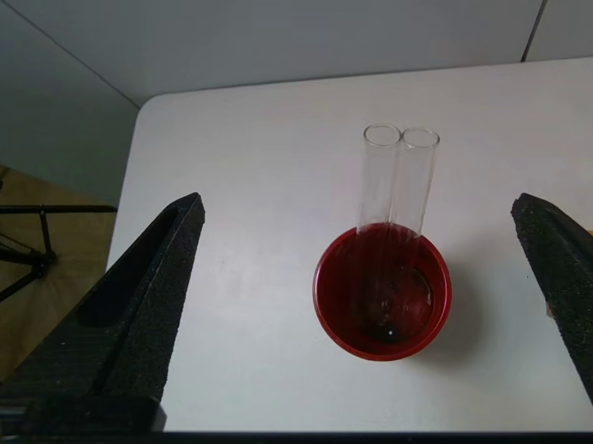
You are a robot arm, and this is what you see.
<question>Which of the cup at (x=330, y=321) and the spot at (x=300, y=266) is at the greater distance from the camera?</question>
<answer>The spot at (x=300, y=266) lies farther out.</answer>
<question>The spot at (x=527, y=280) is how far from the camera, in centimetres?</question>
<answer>29.6cm or so.</answer>
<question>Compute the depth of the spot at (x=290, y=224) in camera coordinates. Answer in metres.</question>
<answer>It's about 0.367m away.</answer>
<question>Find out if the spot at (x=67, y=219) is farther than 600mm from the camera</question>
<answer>yes</answer>
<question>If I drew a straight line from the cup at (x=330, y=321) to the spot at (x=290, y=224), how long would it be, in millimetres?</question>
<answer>Looks like 138mm.</answer>
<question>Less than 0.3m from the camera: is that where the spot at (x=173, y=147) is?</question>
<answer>no</answer>
